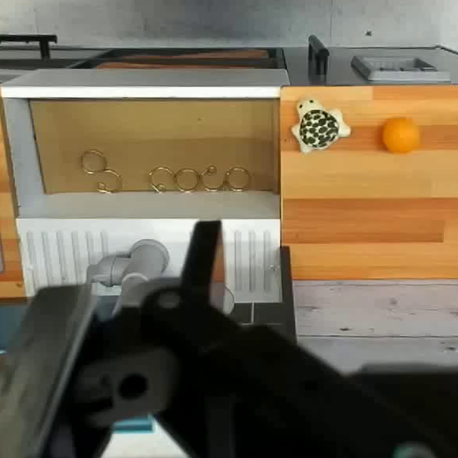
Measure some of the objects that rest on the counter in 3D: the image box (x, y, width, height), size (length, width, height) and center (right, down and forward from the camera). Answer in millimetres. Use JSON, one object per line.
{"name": "orange ball", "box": [382, 117, 39, 37], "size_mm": [39, 35, 27], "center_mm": [197, -110, 648]}
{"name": "turtle toy", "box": [292, 99, 59, 55], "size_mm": [60, 58, 16], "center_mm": [101, -123, 659]}

